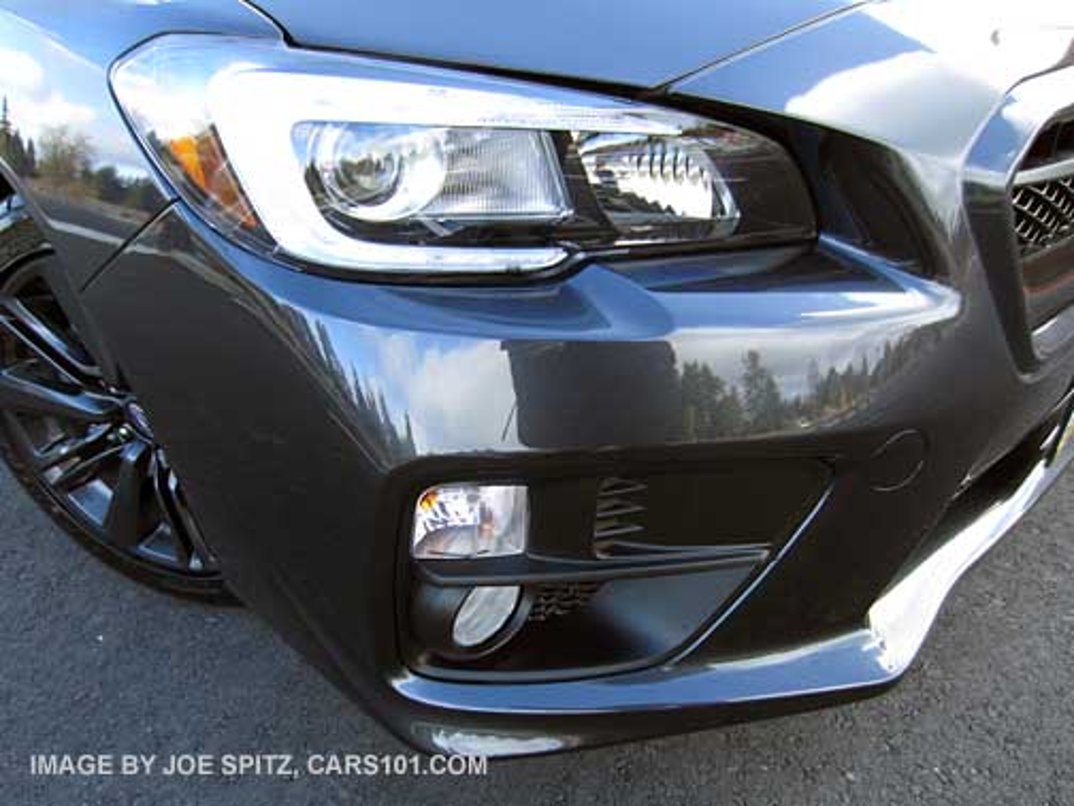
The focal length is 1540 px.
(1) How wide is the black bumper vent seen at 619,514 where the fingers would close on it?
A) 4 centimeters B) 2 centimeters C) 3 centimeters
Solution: A)
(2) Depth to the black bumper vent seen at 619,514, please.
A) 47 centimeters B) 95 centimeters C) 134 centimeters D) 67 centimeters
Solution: C)
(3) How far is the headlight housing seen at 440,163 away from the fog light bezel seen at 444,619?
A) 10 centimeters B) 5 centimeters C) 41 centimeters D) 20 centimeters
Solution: C)
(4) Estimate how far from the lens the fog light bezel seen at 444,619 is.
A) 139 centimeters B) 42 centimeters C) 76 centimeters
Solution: A)
